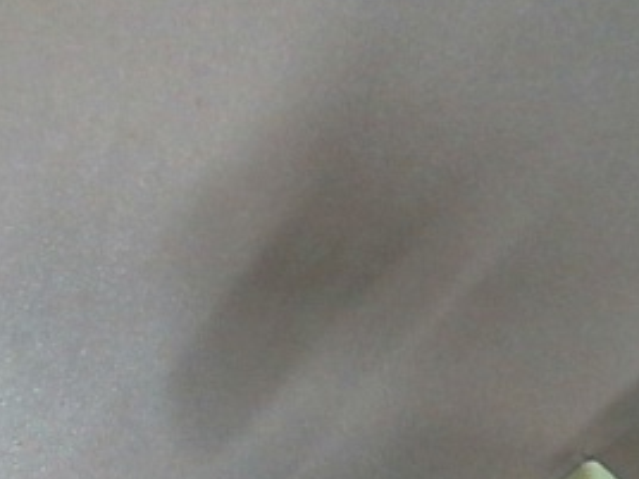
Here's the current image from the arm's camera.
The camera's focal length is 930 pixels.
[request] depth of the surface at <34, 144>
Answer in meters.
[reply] Around 0.184 m
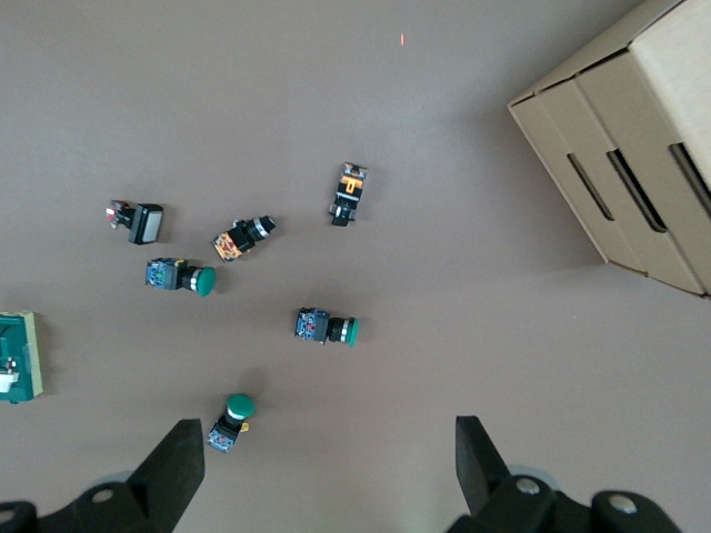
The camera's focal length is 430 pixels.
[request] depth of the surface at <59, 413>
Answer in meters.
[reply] Around 0.616 m
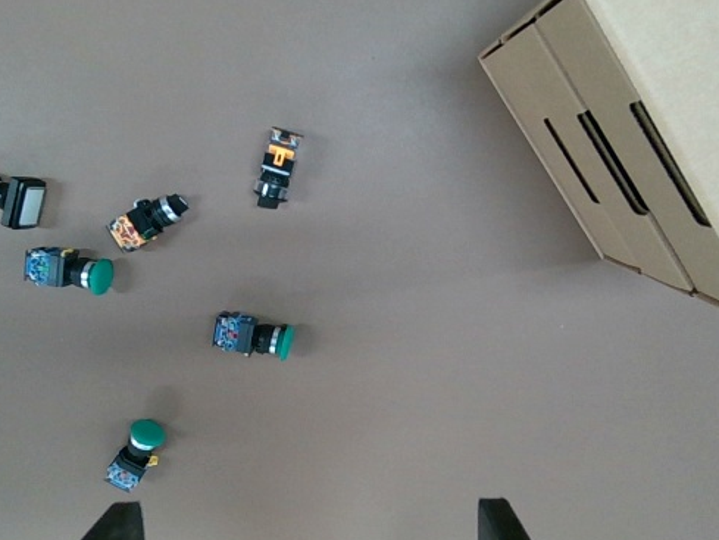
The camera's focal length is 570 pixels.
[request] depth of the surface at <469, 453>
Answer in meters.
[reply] Around 0.640 m
